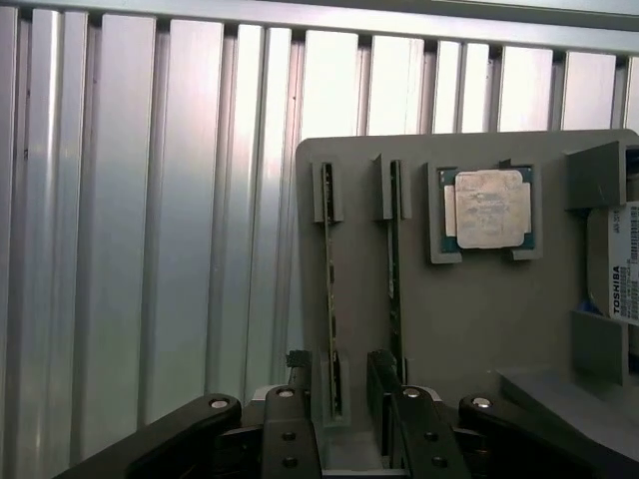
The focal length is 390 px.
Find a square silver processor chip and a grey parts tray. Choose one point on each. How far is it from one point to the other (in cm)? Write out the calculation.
Square silver processor chip: at (491, 197), depth ≈ 21.7 cm
Grey parts tray: at (480, 311), depth ≈ 23.2 cm
Gap across the image ≈ 6.6 cm
Depth gap = 23.2 - 21.7 = 1.5 cm
Straight-line distance = sqrt(gap across the image^2 + depth gap^2) = sqrt(6.6^2 + 1.5^2) = 6.8 cm
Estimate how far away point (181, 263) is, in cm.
23.3
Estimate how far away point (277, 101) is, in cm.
23.3
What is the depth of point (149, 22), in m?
0.229
